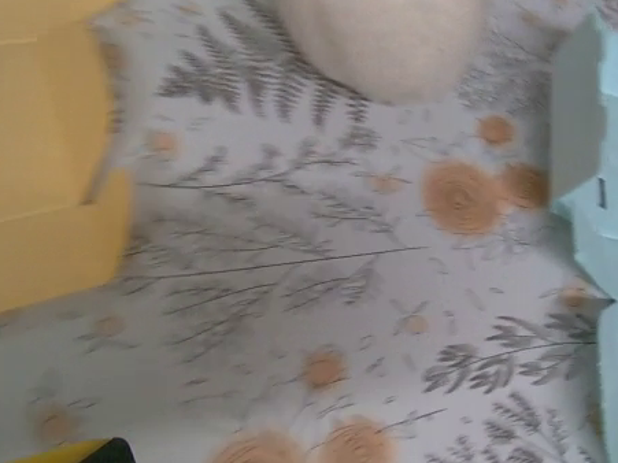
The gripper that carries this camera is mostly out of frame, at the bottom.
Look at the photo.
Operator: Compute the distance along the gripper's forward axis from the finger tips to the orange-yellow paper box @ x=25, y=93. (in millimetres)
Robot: about 185 millimetres
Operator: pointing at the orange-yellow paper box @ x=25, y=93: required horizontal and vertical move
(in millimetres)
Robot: left: 168 millimetres, up: 37 millimetres
